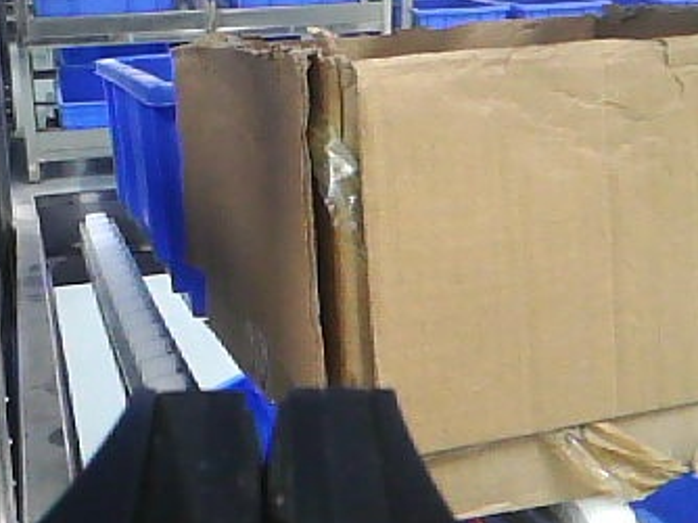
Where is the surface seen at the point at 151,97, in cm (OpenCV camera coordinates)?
(-14.0, -11.6, 71.7)

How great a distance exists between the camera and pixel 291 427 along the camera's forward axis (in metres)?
0.101

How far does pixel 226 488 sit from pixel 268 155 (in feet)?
1.221

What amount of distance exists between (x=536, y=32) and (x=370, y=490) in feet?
1.292

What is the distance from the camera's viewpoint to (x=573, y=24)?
1.611 feet

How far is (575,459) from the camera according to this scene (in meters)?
0.448

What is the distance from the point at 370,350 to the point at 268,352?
101mm

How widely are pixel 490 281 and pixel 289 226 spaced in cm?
8.8

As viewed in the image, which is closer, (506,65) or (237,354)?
(506,65)

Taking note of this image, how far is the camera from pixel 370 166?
39.2 centimetres

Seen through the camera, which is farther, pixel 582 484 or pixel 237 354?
pixel 237 354

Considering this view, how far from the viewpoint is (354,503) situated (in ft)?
0.299

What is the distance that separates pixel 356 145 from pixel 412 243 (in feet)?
0.146

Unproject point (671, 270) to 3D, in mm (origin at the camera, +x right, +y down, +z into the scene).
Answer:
(132, 3, 444)

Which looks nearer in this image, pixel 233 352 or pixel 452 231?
pixel 452 231

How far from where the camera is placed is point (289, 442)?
0.324 feet

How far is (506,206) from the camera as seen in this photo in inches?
16.28

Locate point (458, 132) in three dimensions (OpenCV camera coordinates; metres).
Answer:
(0.042, -0.050, 0.401)

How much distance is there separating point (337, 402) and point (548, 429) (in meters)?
0.350

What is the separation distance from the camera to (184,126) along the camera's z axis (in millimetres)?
613

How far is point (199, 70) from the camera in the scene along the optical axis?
564 mm
